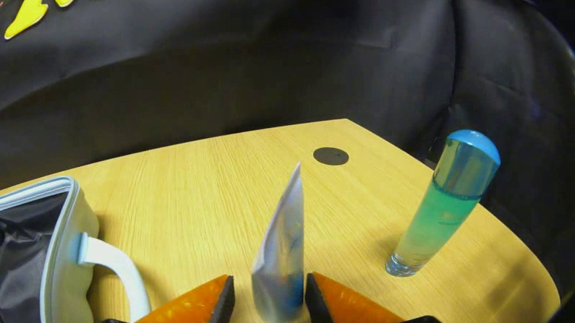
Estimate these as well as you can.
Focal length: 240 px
**Question:** What is the distance between the camera and the table near 189,205?
**Answer:** about 222mm

**Question:** Tell me how far into the scene point 124,197 sits, measured from the camera.
**Answer:** about 227mm

**Question:** please estimate depth for point 385,69
**Answer:** about 472mm

